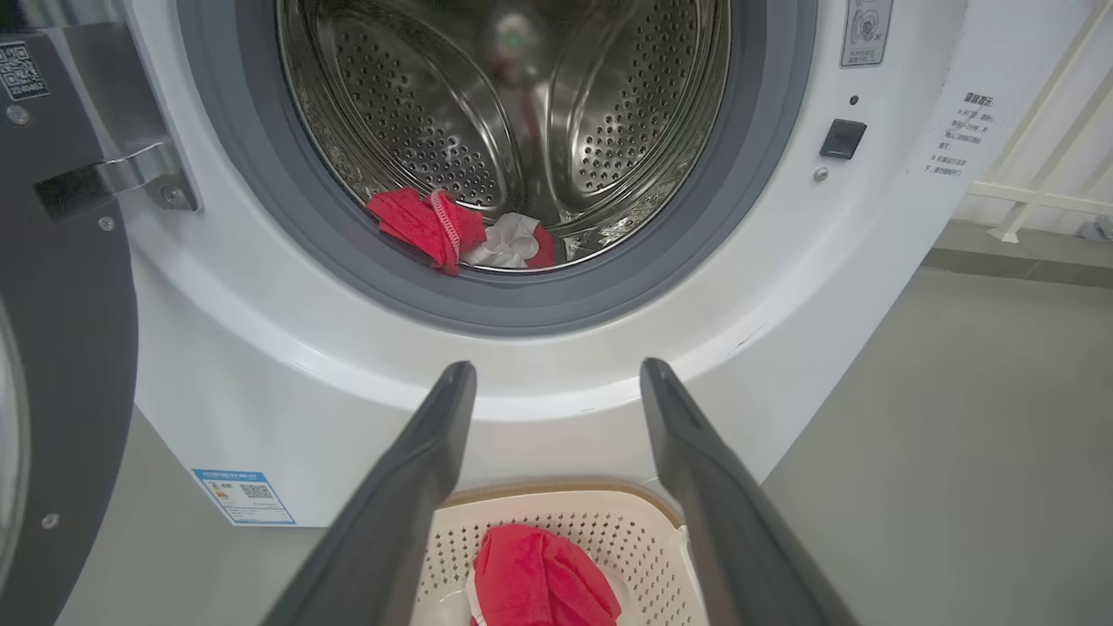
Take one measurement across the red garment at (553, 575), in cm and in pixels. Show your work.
Real size ~ 13.4 cm
Edges: (474, 575), (603, 575)
Size in the image = 603 - 474 = 129 px
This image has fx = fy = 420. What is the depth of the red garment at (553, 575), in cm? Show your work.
Distance from the camera = focal length * real size / size in the image = 420 * 13.4 / 129 = 43.6 cm
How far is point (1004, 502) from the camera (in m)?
0.64
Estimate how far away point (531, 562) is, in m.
0.41
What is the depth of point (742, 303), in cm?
33.3
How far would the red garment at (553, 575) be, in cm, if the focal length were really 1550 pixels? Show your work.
Distance from the camera = focal length * real size / size in the image = 1550 * 13.4 / 129 = 161.0 cm
